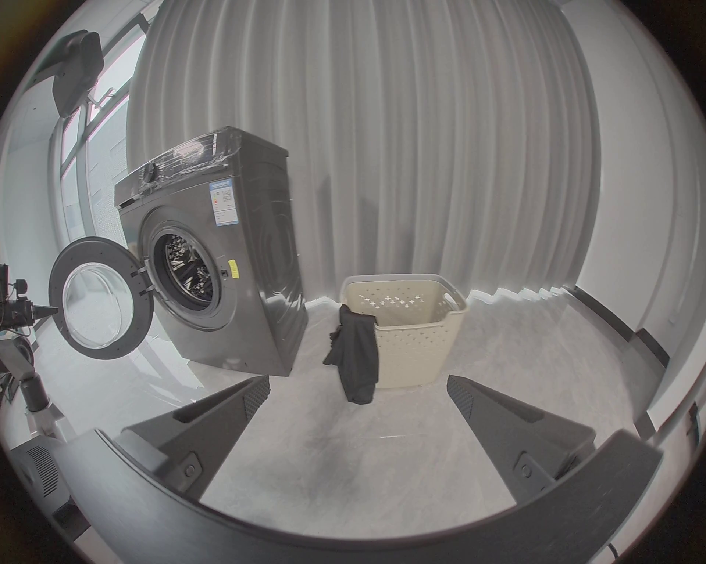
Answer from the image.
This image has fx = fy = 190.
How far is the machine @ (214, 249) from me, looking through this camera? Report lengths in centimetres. About 45 centimetres
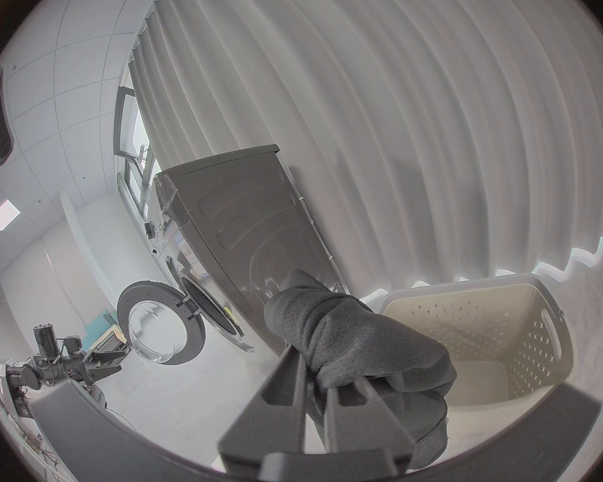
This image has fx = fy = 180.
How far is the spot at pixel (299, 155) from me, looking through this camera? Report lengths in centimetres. About 69 centimetres
